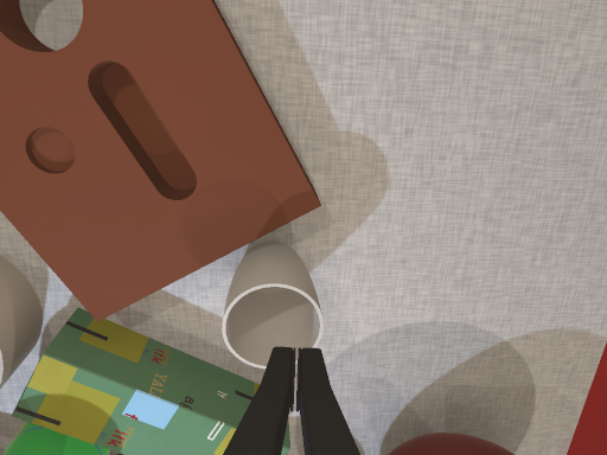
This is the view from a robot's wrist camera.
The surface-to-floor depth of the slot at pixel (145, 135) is 2.1 cm.
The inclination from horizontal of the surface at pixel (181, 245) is 0 degrees.
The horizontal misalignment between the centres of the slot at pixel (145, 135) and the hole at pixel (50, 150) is 5.1 cm.
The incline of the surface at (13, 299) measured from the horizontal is 90 degrees.
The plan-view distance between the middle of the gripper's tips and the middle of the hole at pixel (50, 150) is 13.9 cm.
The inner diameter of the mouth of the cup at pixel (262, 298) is 5.2 cm.
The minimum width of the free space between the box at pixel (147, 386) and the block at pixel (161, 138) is 2.0 cm.
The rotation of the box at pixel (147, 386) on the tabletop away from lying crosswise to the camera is 32 degrees.
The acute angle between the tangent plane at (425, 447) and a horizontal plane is 61 degrees.
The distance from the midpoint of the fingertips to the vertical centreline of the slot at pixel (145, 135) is 10.1 cm.
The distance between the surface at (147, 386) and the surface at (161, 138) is 15.9 cm.
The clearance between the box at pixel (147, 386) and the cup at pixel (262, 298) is 6.6 cm.
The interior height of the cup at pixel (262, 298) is 7.1 cm.
